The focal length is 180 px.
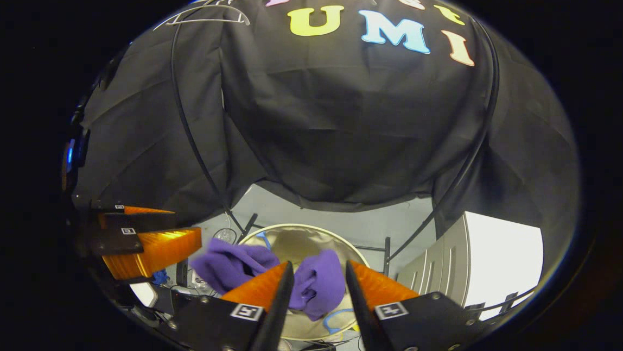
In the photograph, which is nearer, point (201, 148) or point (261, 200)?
point (201, 148)

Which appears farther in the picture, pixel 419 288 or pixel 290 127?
pixel 290 127

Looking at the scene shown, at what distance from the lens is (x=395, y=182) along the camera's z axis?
100.6 cm

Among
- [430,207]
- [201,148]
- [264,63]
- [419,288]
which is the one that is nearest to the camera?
[419,288]

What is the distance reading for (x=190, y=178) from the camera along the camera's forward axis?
825 millimetres

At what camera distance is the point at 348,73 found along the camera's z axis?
0.634 metres

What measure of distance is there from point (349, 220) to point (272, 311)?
1.120 metres

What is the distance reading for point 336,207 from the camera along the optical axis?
117.2cm

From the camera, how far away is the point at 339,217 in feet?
3.771

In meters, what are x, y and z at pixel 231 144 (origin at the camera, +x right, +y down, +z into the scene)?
(-0.502, -0.228, 1.006)

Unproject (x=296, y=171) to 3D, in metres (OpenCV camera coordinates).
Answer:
(-0.094, -0.025, 1.050)

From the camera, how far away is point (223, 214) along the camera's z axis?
3.646 feet

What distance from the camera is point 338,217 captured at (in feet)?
3.771

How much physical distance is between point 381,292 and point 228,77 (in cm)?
115.1

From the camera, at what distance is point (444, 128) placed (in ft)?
2.293

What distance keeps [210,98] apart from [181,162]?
0.455 meters

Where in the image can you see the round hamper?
(296, 238)

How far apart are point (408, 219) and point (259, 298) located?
3.991 feet
